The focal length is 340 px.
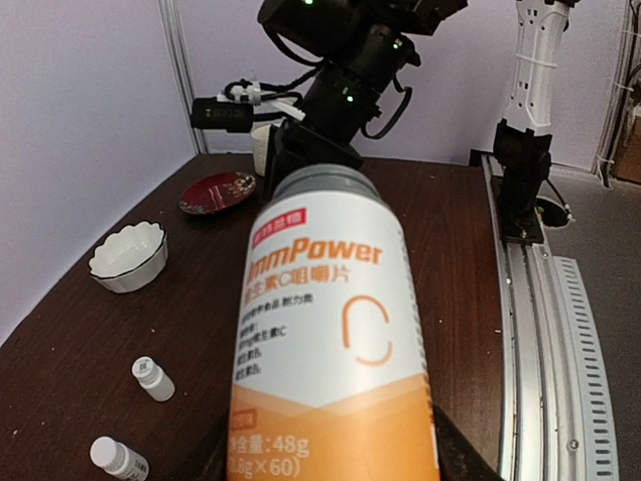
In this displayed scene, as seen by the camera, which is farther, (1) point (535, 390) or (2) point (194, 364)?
(2) point (194, 364)

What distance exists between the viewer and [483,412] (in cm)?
26.6

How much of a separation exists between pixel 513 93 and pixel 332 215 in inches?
17.83

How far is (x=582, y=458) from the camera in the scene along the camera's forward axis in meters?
0.200

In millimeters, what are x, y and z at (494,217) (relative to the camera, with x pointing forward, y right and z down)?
(502, 282, -39)

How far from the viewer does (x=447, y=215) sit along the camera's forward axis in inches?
20.35

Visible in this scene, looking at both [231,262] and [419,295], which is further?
[231,262]

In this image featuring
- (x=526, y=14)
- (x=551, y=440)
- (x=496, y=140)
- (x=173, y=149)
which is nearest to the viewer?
(x=551, y=440)

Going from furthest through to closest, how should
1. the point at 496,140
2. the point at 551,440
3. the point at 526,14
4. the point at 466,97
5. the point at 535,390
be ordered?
the point at 466,97 > the point at 496,140 > the point at 526,14 > the point at 535,390 > the point at 551,440

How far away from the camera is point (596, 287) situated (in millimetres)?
352

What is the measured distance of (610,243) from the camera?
1.353 feet

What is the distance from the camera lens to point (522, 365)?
295 mm

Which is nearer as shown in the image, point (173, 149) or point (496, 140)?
point (496, 140)

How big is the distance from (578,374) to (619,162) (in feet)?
1.891

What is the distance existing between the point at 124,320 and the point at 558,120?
874 millimetres

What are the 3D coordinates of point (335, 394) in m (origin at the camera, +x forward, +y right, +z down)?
(0.059, 0.003, 0.029)

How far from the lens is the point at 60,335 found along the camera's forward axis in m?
0.393

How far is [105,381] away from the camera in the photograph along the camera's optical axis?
1.084 ft

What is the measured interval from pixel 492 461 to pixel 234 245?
0.444 m

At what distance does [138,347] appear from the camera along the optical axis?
371 mm

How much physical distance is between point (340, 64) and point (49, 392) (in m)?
0.504

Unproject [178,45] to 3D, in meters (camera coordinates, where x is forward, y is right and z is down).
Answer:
(0.726, -0.365, -0.501)

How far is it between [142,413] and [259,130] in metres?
0.560
